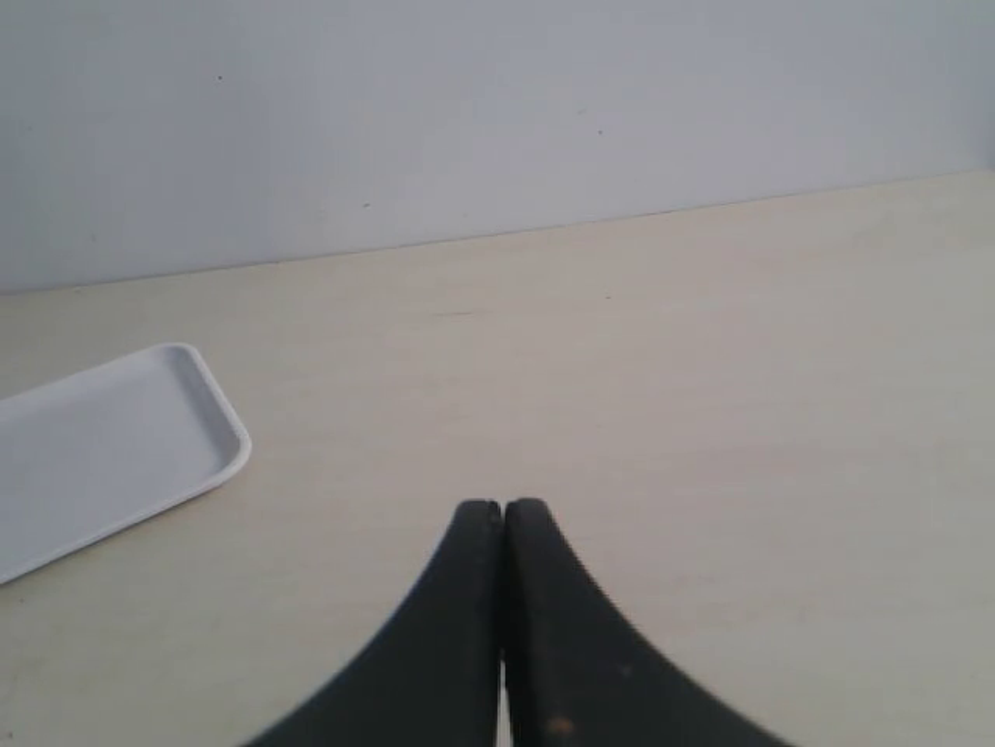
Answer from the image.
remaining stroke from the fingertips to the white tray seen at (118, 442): 33.3cm
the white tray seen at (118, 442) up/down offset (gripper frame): 15.4cm down
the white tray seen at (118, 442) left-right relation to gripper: Left
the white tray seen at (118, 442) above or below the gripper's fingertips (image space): Above
